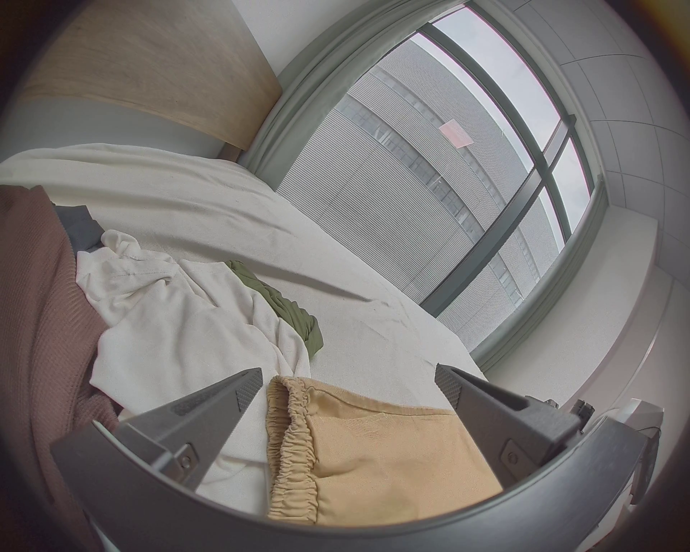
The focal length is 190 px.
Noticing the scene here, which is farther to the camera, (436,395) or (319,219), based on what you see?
(319,219)

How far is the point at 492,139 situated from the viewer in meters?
0.929

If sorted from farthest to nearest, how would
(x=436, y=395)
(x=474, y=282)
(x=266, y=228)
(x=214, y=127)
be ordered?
(x=474, y=282), (x=214, y=127), (x=266, y=228), (x=436, y=395)

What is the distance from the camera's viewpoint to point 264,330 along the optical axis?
167 millimetres

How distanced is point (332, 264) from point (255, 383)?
1.653ft

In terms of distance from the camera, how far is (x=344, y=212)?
42.76 inches

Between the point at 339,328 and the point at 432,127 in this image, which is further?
the point at 432,127

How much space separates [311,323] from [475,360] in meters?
1.766

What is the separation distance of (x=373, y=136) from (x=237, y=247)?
1.072m

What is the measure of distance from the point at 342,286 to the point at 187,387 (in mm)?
411

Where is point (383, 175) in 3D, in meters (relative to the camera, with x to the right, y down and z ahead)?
(0.235, -0.611, 1.026)

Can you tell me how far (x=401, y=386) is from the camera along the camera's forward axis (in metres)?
0.312

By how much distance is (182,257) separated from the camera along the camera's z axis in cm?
18.8

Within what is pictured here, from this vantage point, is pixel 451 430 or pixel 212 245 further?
pixel 451 430

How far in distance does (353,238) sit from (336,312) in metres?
0.836

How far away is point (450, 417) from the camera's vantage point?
0.312 metres

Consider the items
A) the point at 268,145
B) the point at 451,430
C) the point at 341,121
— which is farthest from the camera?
the point at 341,121

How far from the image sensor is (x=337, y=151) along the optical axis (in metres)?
0.954

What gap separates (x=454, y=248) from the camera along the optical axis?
1.235m

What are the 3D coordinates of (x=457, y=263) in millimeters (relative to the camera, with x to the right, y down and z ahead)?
(858, -98, 1282)

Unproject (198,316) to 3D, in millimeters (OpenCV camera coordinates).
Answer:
(-115, 32, 122)

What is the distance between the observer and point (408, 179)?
1.043m

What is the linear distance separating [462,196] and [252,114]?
4.405ft
